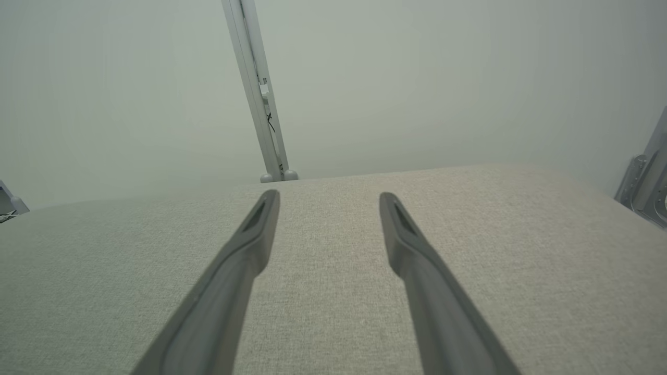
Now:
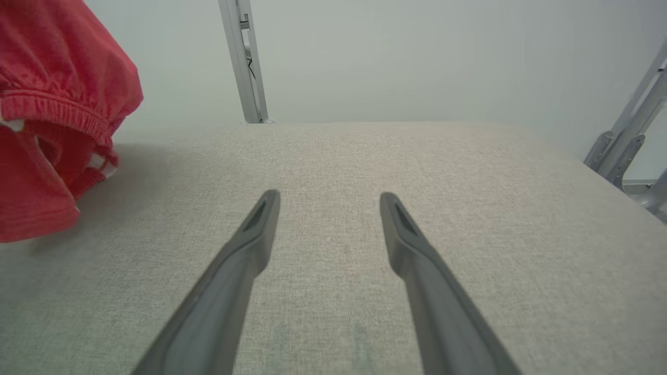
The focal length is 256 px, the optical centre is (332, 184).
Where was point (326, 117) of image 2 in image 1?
[345, 163]
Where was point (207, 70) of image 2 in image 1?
[230, 128]
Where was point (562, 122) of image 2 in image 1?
[589, 150]
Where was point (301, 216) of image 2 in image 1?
[331, 294]
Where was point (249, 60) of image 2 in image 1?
[268, 115]
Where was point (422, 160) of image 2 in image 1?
[449, 217]
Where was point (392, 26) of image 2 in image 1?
[402, 75]
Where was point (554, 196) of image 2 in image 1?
[597, 253]
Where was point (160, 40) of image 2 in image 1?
[188, 105]
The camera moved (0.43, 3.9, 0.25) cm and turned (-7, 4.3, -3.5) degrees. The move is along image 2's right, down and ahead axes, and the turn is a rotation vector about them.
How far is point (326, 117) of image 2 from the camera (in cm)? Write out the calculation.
Match in image 1: (345, 163)
Lens distortion: small
Without the rotation = (345, 163) rotated by (7, -4.3, 3.5) degrees = (328, 131)
Parallax in y = 131 − 117 = 14 px
Pixels from centre = 131 − 184 = -53 px
Depth = (focal length × move down − pixels from centre × move ahead) / parallax = (256 × 3.9 − (-53) × 0.25) / 14 = (998.4 − (-13.25)) / 14 = 1011.65 / 14 = 72.3 cm
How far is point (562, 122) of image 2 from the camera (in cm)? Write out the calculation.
Match in image 1: (589, 150)
Lens distortion: too large to triangulate
Estimated depth ≈ 68.0 cm
